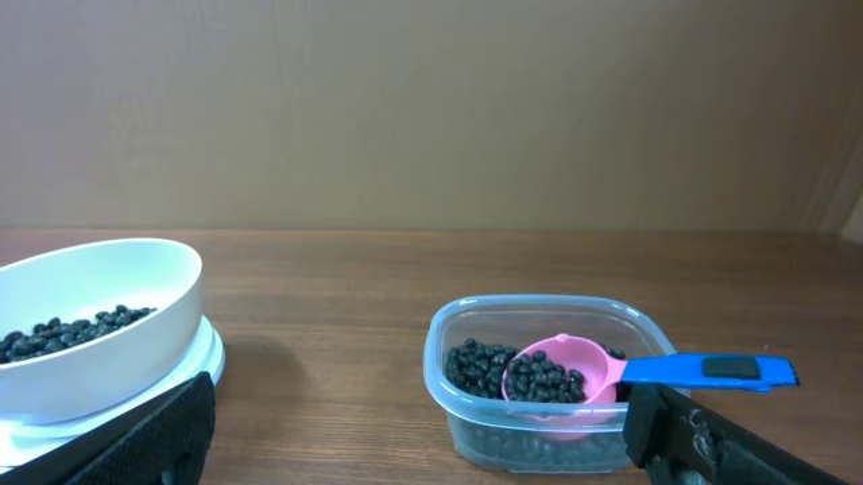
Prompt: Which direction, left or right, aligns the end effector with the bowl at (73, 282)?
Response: left

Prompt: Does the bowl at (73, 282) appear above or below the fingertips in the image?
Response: above

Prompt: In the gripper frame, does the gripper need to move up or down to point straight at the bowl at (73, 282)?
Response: down

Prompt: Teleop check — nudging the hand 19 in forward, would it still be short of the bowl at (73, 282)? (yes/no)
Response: no

